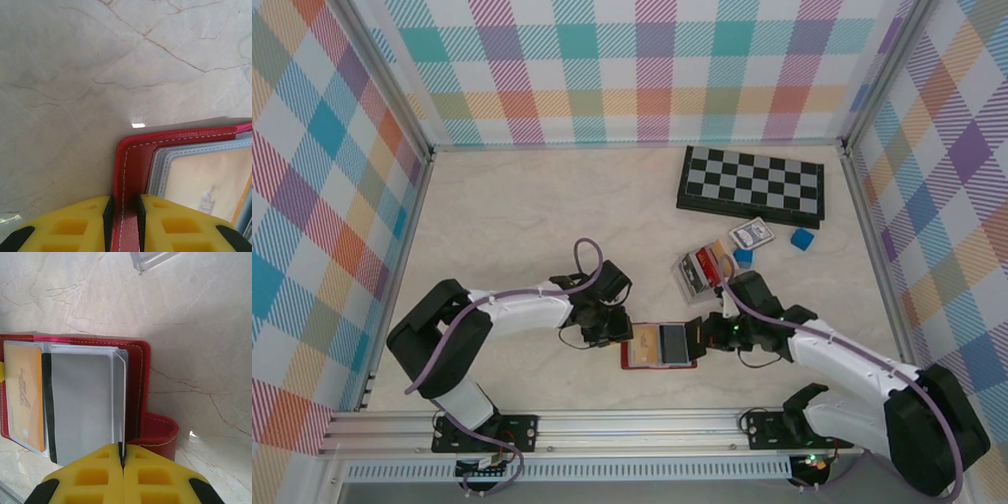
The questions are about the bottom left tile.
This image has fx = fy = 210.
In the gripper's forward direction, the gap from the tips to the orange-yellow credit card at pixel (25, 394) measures 7.9cm.
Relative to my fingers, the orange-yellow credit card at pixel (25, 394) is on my left.
